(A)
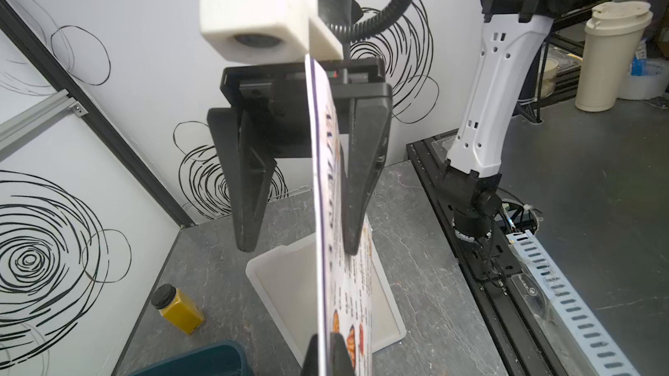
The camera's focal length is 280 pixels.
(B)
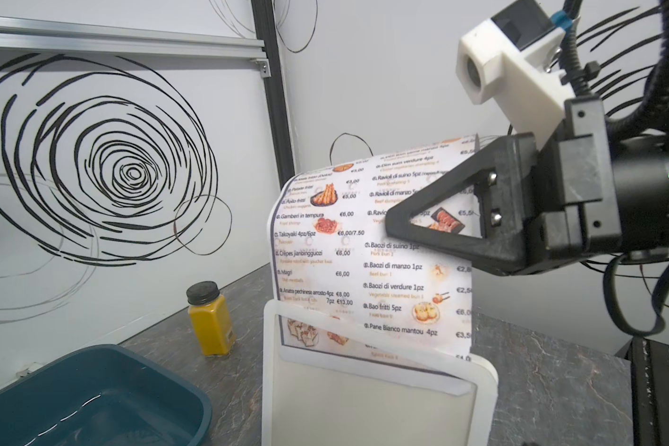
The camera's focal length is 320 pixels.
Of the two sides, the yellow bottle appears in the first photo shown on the left.
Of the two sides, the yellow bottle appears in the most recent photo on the left.
